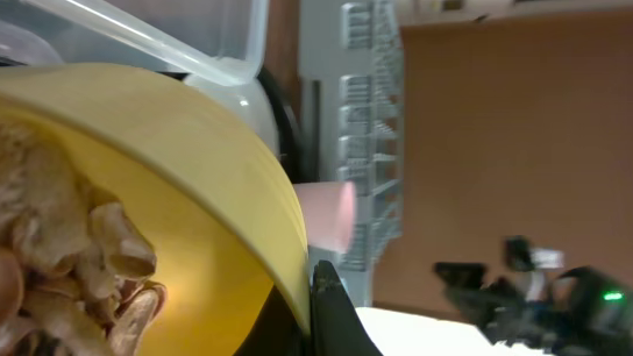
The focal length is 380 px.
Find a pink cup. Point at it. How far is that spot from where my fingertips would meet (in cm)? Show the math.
Where the fingertips would meet: pixel (307, 281), depth ~ 9.5 cm
Pink cup: pixel (327, 198), depth ~ 38.4 cm
Ahead = object depth - fingertip depth = 38.4 - 9.5 = 28.9 cm
Right of the fingertips ~ 1.7 cm
Down from the fingertips ~ 1.8 cm
Distance = sqrt(ahead**2 + right**2 + down**2) = sqrt(28.9**2 + 1.7**2 + 1.8**2) = 29.0 cm
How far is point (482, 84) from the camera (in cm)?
98.2
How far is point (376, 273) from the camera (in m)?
1.07
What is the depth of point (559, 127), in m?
0.92
